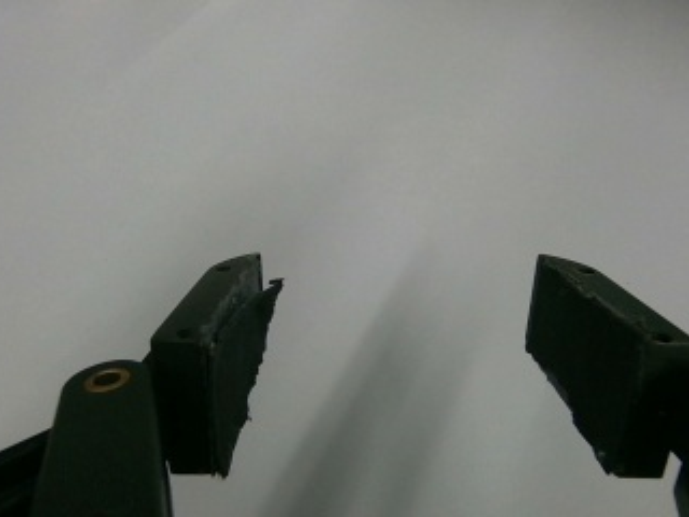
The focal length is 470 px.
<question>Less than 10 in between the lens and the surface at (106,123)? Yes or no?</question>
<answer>yes</answer>
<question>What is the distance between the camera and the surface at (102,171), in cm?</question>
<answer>19.4 cm</answer>
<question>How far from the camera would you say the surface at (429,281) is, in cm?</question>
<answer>17.9 cm</answer>
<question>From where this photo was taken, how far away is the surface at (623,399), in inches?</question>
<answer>2.8 in</answer>
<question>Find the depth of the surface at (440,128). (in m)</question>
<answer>0.215 m</answer>
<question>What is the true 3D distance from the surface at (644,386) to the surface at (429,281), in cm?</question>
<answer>11.1 cm</answer>
